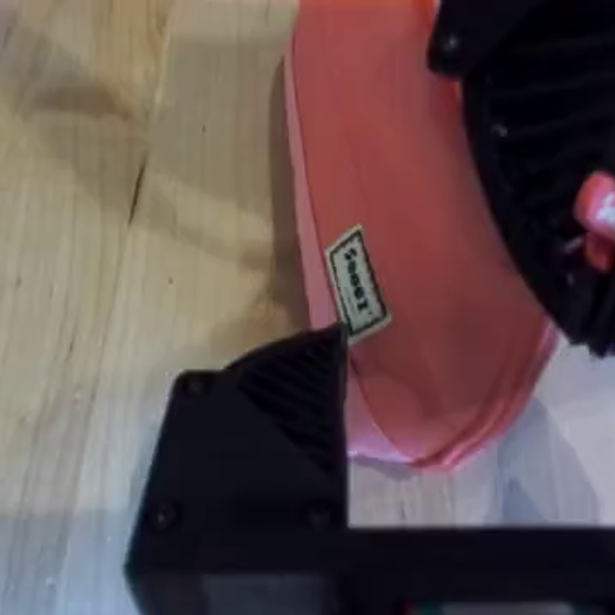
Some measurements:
the small white label at (357,281) measured length ... 35 millimetres
